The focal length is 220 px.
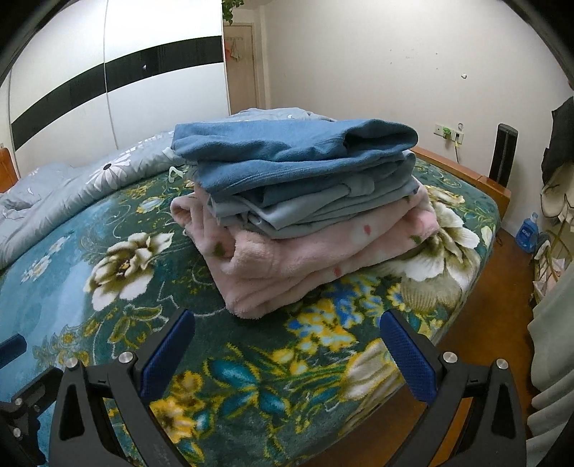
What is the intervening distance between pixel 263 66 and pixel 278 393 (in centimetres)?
362.1

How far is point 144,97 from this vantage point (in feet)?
3.75

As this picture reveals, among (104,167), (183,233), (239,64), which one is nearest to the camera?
(183,233)

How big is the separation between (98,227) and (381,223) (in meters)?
0.53

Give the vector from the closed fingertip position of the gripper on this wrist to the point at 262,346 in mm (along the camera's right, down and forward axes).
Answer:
(-21, 45, 37)

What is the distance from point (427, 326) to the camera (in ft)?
0.56

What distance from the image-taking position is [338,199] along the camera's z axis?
175mm

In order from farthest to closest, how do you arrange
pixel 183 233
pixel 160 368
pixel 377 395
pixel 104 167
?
pixel 104 167
pixel 183 233
pixel 377 395
pixel 160 368

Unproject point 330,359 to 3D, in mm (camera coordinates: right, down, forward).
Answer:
(35, 89, 155)

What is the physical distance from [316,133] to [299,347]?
0.608 ft

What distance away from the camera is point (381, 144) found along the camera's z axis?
165 millimetres

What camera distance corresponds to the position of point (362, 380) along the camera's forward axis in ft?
0.46

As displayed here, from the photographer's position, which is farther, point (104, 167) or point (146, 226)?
point (104, 167)

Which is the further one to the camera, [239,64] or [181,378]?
[239,64]

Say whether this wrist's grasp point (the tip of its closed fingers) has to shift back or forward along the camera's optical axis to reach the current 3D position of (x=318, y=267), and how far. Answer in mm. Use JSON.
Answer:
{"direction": "forward", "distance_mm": 44}

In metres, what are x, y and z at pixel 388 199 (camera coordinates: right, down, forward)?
(0.099, -0.046, 0.194)

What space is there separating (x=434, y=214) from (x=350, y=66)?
2097 millimetres

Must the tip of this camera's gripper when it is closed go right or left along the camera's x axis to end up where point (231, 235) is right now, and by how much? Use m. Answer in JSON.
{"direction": "left", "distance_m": 0.041}

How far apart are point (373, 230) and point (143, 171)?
0.63 meters

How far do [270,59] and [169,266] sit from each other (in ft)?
11.05

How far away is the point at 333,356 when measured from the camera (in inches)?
6.19

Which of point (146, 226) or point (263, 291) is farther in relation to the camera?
point (146, 226)

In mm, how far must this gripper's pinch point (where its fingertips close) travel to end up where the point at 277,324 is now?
61

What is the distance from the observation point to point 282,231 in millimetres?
158

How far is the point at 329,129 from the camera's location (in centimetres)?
17.5

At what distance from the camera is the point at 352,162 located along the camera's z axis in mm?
151

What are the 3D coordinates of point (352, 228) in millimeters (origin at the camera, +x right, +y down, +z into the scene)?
(58, -16, 185)
